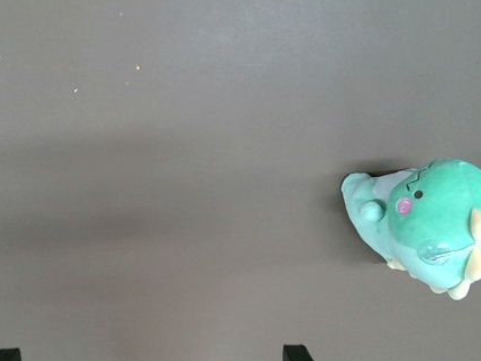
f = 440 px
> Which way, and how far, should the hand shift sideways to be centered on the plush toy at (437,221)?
0.244 m right
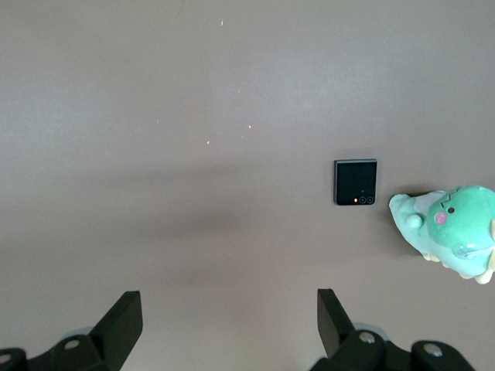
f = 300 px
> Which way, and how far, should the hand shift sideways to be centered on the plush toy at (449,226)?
0.285 m right
